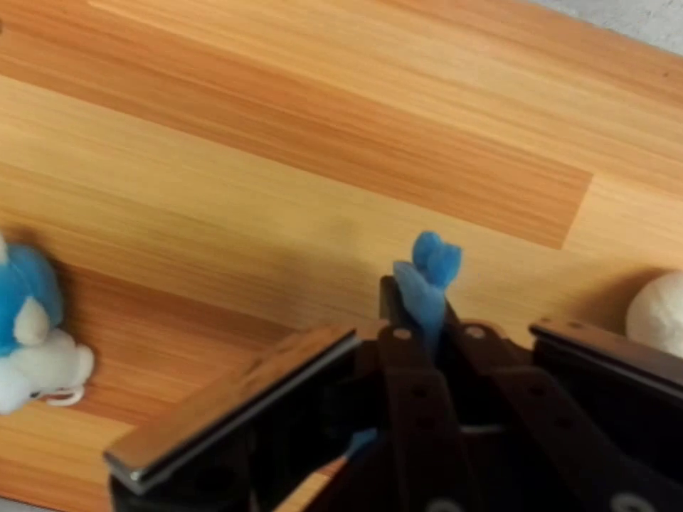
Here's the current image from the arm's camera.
Question: Camera-to-surface at 110,390 range? (Unit: centimetres) Digits only.
Answer: 21.6

Question: At what distance from the camera does the worktop at 194,192 appear? (Unit: centimetres) Digits only.
Answer: 19.6

Question: The surface at 102,96 vs the blue toy at 426,285: is the first one farther from the camera? Write 1 for yes and 0 for no.
Answer: 1

Question: Is distance camera to the surface at 126,471 smaller than 5.1 cm? Write 1 for yes and 0 for no.
Answer: 0

Question: Let me know the depth of the surface at 158,426. (Unit: centimetres) Digits only.
Answer: 9.3

